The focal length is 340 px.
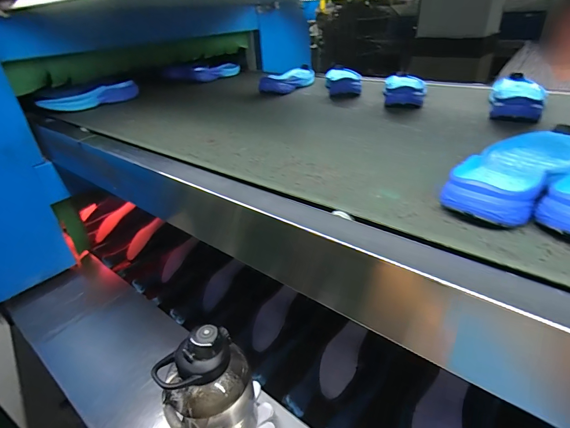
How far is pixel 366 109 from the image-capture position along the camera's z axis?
74.7 cm

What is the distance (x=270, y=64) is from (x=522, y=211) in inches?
44.52

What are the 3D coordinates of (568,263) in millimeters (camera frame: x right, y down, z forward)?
(238, 42, 287)

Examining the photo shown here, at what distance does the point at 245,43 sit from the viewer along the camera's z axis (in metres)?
1.21

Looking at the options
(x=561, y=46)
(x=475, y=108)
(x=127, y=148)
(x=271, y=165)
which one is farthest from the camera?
(x=561, y=46)

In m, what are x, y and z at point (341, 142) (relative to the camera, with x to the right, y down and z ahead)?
(0.096, -0.120, 0.574)

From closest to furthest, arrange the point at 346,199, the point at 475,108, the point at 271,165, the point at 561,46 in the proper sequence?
the point at 346,199 < the point at 271,165 < the point at 475,108 < the point at 561,46

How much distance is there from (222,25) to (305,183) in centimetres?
92.7

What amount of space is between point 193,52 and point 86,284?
2.490 ft

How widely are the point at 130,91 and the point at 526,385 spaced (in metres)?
1.02

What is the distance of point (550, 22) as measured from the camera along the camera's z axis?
110.4cm

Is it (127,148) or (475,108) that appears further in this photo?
(475,108)

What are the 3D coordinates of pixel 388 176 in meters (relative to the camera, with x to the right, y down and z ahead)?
(0.135, -0.049, 0.448)

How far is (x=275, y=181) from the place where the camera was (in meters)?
0.46

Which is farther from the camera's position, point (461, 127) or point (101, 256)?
point (101, 256)

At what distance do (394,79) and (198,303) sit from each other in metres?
0.75

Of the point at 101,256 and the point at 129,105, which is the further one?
the point at 101,256

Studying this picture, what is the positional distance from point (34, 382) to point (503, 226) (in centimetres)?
106.2

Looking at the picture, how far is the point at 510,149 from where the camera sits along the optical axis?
45.5 cm

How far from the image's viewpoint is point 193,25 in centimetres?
107.2

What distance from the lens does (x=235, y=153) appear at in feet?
1.81

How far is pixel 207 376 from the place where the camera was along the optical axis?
0.46 metres

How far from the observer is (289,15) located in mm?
1214
